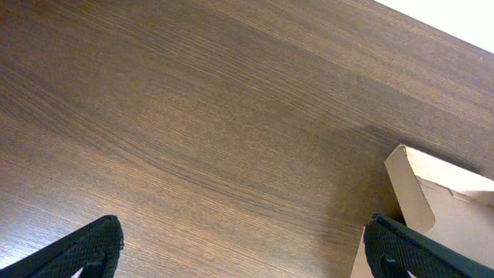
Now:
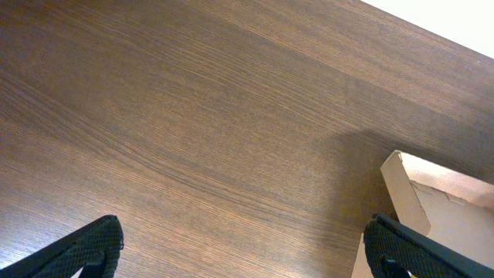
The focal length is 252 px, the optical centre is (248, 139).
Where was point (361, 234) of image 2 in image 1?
[362, 232]
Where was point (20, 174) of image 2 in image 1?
[20, 169]
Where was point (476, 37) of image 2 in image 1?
[480, 33]
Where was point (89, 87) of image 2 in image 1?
[90, 82]
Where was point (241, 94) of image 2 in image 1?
[242, 90]
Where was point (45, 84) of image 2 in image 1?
[45, 79]
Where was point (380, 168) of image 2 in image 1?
[385, 163]
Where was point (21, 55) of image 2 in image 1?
[21, 50]
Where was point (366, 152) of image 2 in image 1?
[367, 148]
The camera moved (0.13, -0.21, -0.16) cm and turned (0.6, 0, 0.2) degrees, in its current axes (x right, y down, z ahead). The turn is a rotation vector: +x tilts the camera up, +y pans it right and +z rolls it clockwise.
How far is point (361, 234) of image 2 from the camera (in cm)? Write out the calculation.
Match in image 1: (362, 232)
Lens distortion: small
Corrected for the turn = (362, 232) rotated by (-0.6, 0, -0.2) degrees = (363, 235)
Parallax in x = 363 - 361 = 2 px, too small to triangulate
Estimated depth: about 38.0 cm
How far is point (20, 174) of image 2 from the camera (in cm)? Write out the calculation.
Match in image 1: (20, 169)
Lens distortion: small
Corrected for the turn = (20, 169) rotated by (-0.6, 0, -0.2) degrees = (20, 172)
Parallax in y = 172 - 174 = -2 px, too small to triangulate
Estimated depth: about 34.0 cm
